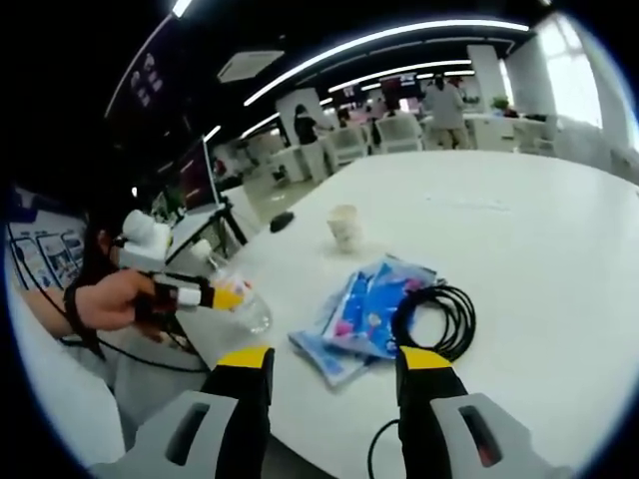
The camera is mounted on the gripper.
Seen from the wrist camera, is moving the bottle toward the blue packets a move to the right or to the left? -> Right.
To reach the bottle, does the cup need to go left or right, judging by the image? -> Left.
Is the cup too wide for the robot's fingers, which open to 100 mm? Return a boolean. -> False
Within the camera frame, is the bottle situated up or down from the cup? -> Down.
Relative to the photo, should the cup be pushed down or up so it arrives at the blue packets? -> Down.
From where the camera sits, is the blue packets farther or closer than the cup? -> Closer.
